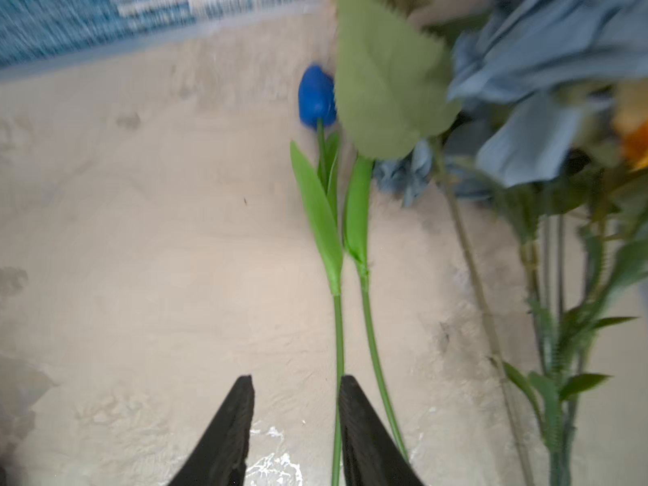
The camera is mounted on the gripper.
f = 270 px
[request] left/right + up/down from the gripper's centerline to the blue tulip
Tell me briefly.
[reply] I'd say 1.7 cm right and 8.9 cm up.
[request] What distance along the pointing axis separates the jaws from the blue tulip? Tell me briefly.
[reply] Looks like 17.5 cm.
